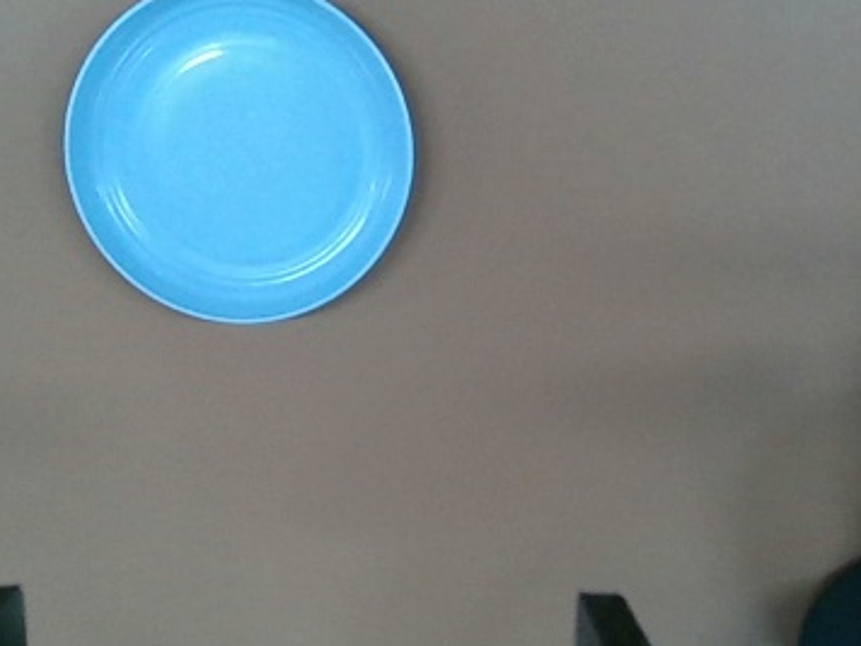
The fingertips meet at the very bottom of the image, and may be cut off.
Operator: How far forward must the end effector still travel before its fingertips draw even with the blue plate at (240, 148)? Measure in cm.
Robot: It's 40.0 cm.
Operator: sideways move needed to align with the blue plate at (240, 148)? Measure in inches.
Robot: Maybe 2.4 in left.
